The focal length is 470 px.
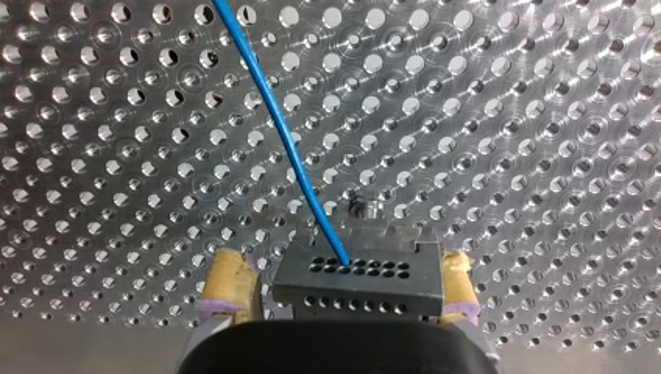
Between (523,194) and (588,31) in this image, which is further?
(523,194)

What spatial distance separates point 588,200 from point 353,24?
161 mm

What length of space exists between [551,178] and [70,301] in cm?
31.2

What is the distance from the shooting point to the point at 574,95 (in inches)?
9.29

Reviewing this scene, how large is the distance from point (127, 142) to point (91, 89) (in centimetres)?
3.2

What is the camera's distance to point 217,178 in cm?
27.0

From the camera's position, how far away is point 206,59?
0.780 ft

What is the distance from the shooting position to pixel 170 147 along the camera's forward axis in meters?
0.26

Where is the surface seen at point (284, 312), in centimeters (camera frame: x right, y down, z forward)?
(-2.9, 6.7, 28.0)

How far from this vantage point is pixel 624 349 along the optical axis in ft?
1.02

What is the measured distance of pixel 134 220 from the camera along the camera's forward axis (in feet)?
0.94

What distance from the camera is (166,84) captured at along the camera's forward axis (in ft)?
0.80

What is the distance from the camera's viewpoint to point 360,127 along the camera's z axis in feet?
0.82

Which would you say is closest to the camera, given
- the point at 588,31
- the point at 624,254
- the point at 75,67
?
the point at 588,31

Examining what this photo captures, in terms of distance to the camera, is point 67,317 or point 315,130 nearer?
point 315,130

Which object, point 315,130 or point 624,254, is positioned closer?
point 315,130

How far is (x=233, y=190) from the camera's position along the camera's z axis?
0.27 meters

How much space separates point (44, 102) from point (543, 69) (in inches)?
10.20

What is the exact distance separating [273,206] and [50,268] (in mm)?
156

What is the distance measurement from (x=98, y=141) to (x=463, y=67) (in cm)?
20.0

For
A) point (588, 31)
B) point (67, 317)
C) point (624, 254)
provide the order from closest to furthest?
point (588, 31)
point (624, 254)
point (67, 317)

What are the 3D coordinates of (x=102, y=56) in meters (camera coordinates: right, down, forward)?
(-0.117, -0.073, 0.240)

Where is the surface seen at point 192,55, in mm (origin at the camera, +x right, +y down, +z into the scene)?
(-70, -73, 236)
